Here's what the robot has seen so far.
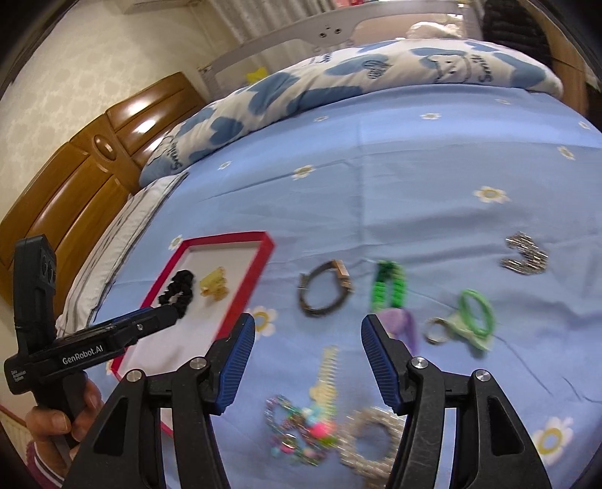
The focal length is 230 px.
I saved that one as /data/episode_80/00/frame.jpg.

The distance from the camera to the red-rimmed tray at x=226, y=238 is 352 millimeters.
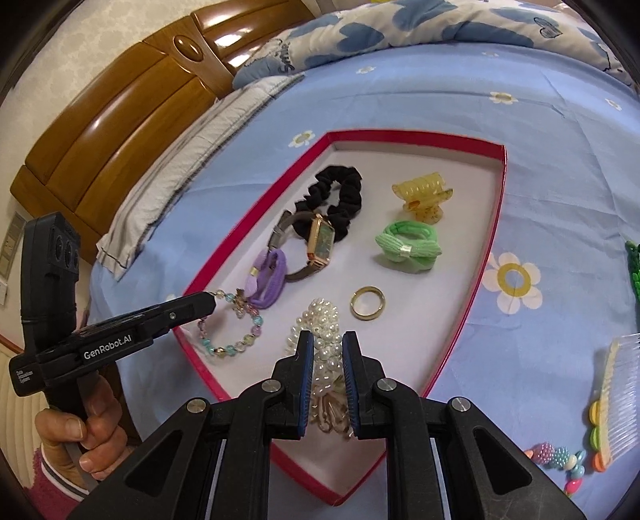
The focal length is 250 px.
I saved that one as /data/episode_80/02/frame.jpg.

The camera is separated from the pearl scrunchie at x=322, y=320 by 140 millimeters.
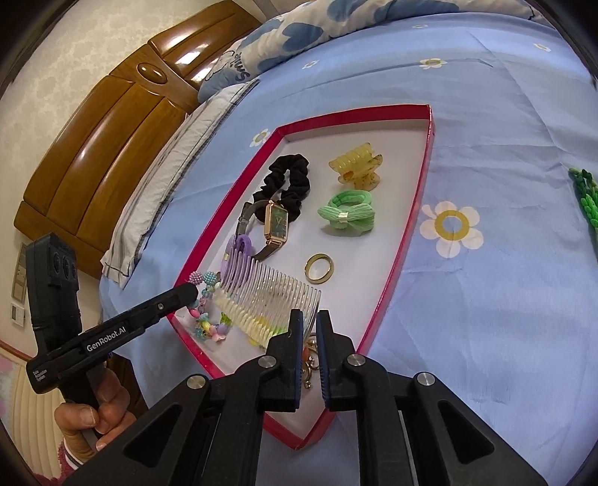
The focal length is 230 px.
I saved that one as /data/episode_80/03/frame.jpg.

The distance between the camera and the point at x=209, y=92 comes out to 689 millimeters.
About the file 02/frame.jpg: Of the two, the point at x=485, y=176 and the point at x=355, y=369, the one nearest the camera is the point at x=355, y=369.
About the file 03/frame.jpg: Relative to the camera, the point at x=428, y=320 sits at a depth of 115 millimeters.
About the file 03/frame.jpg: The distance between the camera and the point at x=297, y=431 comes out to 117 millimeters.
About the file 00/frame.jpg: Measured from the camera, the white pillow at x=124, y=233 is 577 millimeters away.
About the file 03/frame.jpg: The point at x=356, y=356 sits 80 millimeters from the camera.
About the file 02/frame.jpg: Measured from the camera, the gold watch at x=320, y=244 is 183 millimeters away.
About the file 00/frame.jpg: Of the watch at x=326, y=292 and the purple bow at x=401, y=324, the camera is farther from the watch.
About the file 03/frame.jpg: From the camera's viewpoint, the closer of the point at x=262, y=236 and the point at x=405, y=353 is the point at x=405, y=353.
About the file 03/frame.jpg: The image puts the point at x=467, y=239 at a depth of 121 millimeters.
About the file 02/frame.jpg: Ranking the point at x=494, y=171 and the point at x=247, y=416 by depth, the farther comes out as the point at x=494, y=171.
